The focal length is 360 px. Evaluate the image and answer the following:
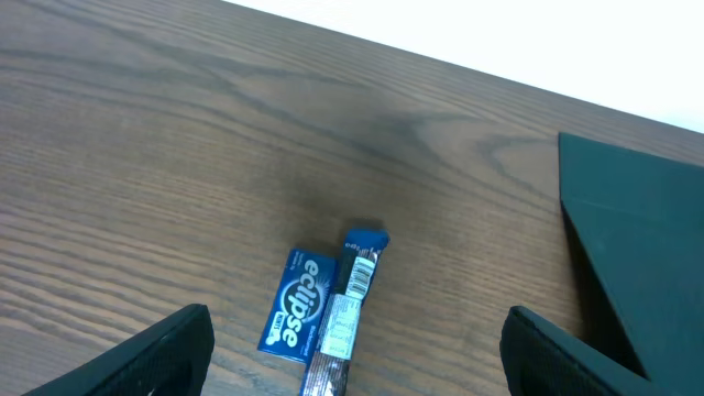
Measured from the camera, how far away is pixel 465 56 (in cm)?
38.7

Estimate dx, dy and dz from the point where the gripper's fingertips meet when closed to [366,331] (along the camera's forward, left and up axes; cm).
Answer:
(18.3, -1.0, -7.0)

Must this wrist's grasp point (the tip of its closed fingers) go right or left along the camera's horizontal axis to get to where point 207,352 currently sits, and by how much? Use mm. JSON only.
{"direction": "left", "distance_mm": 39}

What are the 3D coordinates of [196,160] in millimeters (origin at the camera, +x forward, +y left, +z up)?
(315, 141, 34)

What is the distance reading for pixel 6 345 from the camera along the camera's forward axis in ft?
0.810

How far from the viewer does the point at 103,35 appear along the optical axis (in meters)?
0.354

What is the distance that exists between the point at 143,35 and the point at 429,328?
0.393 m

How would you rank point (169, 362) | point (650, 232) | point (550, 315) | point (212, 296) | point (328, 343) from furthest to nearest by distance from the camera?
point (650, 232) → point (550, 315) → point (212, 296) → point (328, 343) → point (169, 362)

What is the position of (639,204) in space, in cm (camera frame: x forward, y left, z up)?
(35.3, -28.5, -0.5)

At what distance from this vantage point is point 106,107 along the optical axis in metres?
0.325

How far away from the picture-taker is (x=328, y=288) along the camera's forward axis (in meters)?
0.266

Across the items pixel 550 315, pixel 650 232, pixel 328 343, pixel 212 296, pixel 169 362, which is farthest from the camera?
pixel 650 232

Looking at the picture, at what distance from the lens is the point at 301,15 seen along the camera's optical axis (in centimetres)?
38.7

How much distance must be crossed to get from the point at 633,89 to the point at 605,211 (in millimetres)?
146

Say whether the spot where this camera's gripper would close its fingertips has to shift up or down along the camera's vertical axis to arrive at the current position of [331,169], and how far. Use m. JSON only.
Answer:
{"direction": "up", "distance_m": 0.060}

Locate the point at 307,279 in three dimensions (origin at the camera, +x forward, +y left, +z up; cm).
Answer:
(26.6, 3.5, -6.0)

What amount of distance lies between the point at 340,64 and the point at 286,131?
10.0 cm

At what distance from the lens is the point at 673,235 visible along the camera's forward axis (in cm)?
34.0

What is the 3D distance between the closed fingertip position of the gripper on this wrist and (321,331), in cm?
16.9

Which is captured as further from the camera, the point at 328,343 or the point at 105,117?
the point at 105,117

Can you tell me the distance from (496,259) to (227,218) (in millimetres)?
235

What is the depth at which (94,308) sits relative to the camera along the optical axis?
0.858 feet

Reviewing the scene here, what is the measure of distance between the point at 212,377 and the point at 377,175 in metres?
0.209

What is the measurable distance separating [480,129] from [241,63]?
0.828 feet

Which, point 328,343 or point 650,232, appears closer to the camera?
point 328,343

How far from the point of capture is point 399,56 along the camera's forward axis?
1.275 ft
